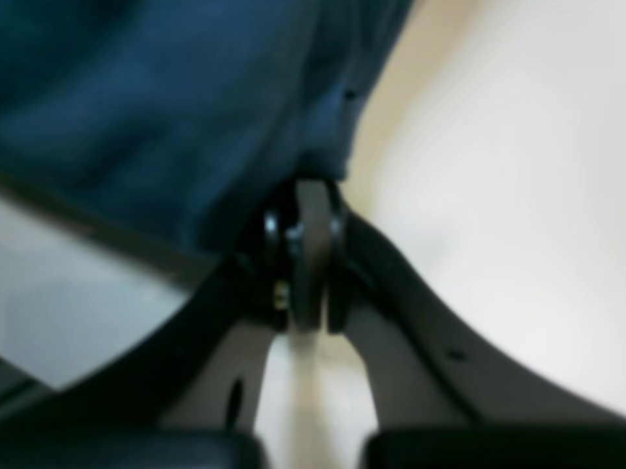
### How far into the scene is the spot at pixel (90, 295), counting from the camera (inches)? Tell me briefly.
The camera is 5.1 inches from the spot at pixel (90, 295).

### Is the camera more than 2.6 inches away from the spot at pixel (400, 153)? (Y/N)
Y

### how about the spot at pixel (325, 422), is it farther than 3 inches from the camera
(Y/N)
Y

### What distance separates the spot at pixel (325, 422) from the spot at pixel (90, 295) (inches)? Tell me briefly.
Estimated: 3.7 inches.

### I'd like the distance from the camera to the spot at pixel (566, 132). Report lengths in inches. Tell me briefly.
Maybe 4.2 inches.

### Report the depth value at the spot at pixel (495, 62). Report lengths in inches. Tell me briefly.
Around 4.3 inches.

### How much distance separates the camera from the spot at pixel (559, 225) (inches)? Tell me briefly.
That's 4.3 inches.

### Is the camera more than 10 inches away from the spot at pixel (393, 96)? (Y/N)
N

